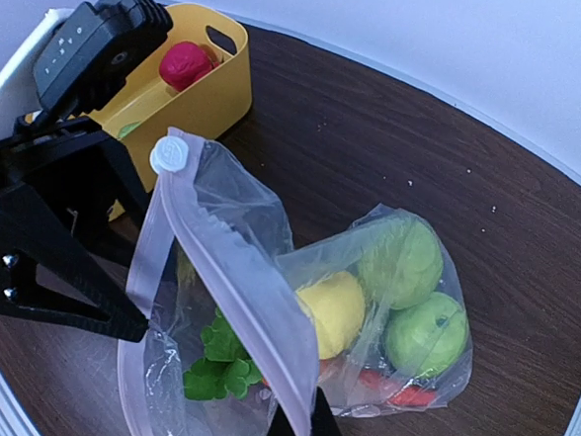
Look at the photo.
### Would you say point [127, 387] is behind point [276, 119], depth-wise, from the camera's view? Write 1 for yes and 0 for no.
0

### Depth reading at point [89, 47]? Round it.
Roughly 3 inches.

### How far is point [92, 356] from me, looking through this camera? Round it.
I'd estimate 13 inches.

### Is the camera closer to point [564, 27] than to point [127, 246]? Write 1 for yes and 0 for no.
0

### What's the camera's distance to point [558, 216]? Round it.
I'd estimate 14 inches.

